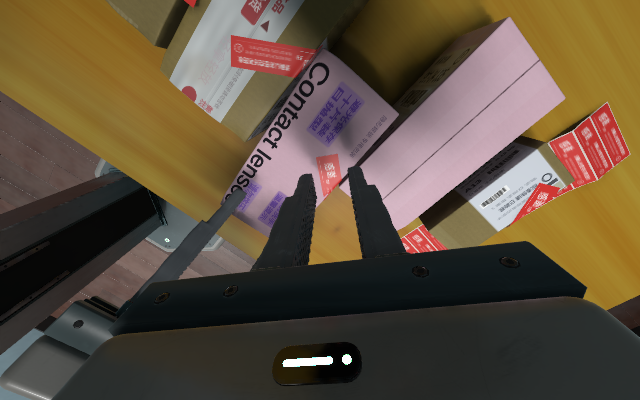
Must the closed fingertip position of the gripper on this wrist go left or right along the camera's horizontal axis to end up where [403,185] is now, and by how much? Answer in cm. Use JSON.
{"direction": "right", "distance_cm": 8.0}

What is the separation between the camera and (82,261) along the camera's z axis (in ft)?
2.17

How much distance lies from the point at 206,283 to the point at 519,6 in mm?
388

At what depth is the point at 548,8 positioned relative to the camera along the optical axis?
0.26 meters

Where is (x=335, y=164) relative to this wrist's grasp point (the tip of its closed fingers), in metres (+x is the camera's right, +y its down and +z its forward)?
(0.006, -0.022, 0.042)

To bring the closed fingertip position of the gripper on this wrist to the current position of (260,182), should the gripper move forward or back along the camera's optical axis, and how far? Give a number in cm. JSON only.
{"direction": "forward", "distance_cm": 5.5}

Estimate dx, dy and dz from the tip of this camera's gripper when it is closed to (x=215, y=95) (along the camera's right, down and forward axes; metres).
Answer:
(-0.106, -0.080, 0.009)

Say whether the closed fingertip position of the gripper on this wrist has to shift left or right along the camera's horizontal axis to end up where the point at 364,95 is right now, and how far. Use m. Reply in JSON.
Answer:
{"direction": "right", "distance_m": 0.031}

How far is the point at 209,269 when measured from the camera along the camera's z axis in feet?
4.69

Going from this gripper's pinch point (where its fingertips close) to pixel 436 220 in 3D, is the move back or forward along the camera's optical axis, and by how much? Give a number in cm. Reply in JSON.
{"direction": "forward", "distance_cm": 6.2}

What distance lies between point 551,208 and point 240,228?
480 mm

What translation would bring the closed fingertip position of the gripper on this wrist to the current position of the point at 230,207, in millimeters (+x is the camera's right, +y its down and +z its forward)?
(-93, 22, 13)

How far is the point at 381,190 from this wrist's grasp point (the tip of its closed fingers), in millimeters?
78

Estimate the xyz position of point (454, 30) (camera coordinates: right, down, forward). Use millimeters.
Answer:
(151, -191, 267)

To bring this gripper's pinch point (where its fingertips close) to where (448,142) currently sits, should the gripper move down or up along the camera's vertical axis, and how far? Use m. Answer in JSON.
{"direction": "up", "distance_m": 0.042}

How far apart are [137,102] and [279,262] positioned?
1.147 feet

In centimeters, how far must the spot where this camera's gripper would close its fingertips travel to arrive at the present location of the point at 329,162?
4.8

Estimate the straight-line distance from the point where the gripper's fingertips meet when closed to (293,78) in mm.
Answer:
97

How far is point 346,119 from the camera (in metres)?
0.23

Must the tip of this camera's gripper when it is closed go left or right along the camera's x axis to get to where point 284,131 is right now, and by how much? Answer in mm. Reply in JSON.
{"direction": "left", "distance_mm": 46}
